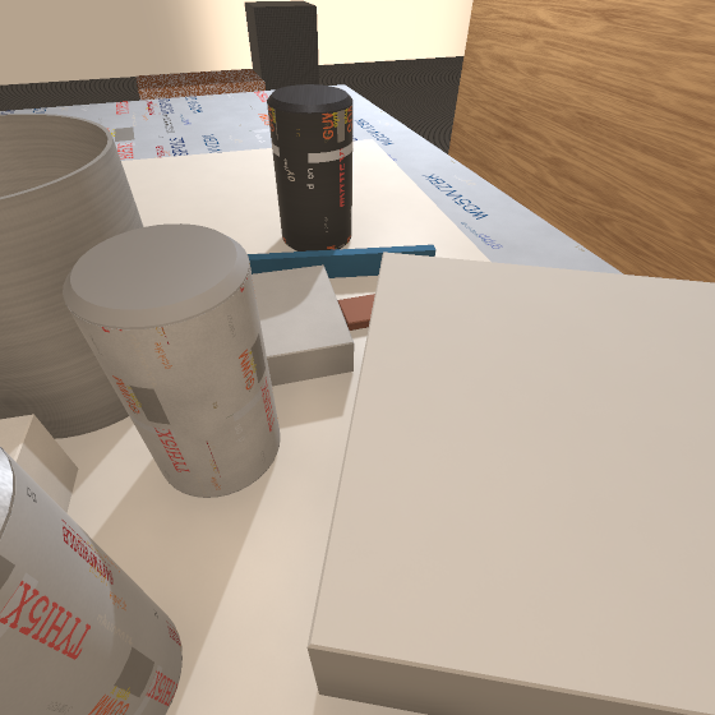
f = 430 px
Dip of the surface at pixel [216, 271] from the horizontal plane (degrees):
0
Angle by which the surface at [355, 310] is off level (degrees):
0
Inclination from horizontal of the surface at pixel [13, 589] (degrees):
90
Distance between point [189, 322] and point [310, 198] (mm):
240
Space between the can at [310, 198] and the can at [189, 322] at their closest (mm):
173
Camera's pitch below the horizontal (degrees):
45
